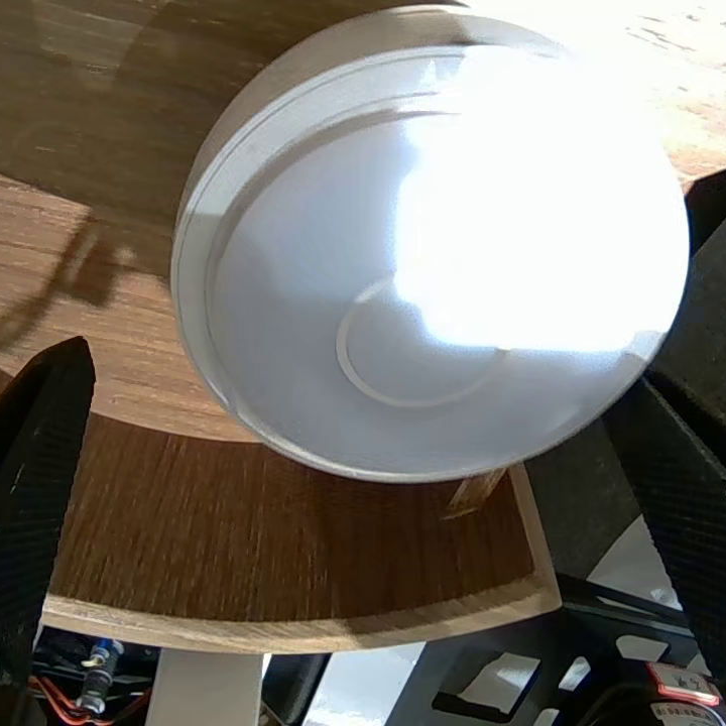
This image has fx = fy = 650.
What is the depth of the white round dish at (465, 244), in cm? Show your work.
Actual size ≈ 7.4 cm
Opposite edges: (172, 244), (688, 244)
Size in the image = 688 - 172 = 516 px
Distance = focal length · actual size / size in the image = 650 · 7.4 / 516 = 9.3 cm
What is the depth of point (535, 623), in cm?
38.3
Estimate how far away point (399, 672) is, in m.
0.392
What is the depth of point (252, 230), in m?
0.093
